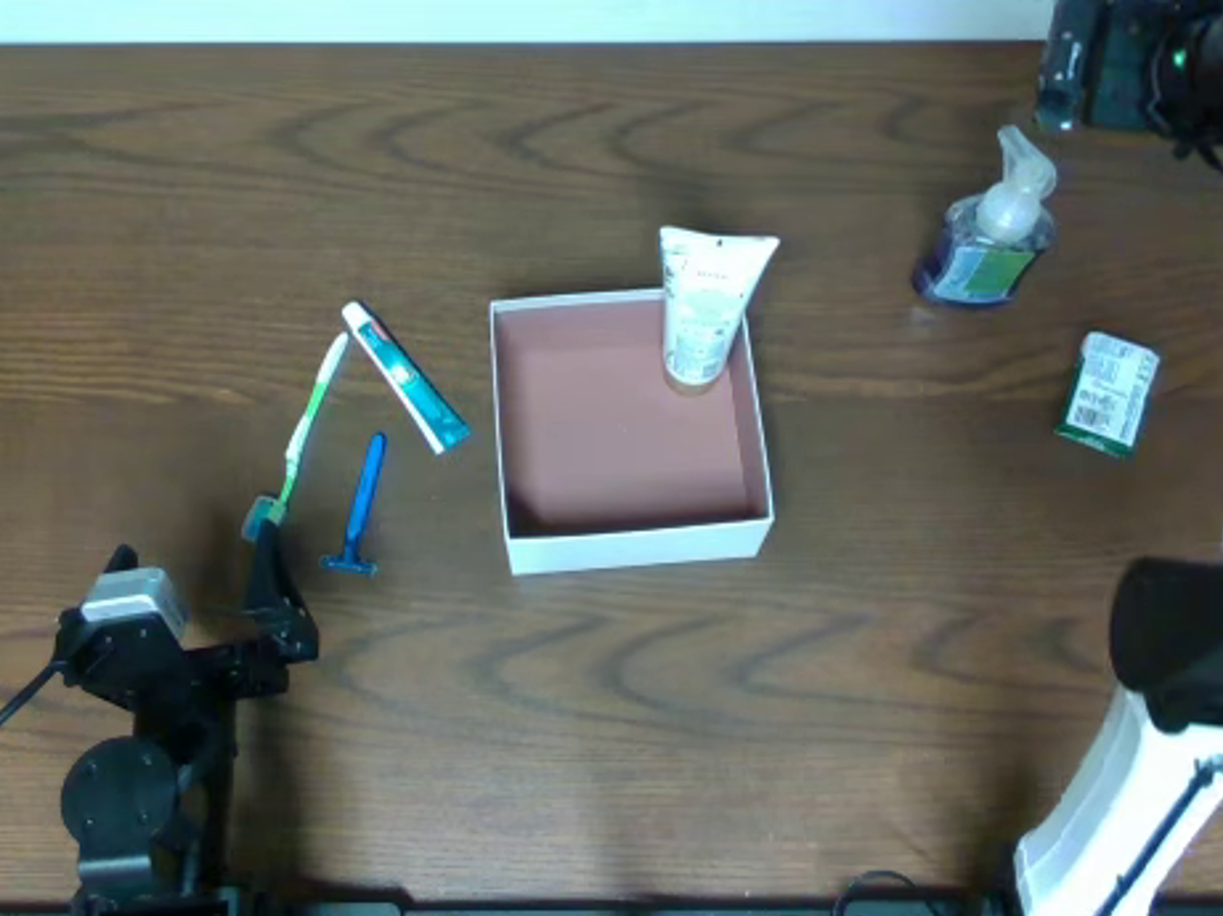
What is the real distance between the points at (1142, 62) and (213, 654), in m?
0.593
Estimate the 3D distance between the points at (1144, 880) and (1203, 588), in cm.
22.2
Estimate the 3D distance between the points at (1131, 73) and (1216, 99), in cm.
7.0
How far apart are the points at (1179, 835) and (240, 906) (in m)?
0.487
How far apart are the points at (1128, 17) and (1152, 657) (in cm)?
33.1
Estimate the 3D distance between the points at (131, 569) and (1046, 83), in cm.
60.9
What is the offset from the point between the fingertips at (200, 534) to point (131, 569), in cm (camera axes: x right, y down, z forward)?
-4.4, 2.2, 0.3
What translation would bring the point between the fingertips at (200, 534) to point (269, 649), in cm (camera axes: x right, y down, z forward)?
5.0, 6.8, -2.9
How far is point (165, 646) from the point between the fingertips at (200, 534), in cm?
8.9
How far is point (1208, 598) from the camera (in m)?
0.479
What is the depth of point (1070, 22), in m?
0.643
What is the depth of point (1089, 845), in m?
0.622
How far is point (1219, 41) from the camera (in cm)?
55.5
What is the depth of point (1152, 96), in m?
0.624
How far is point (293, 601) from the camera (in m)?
0.748
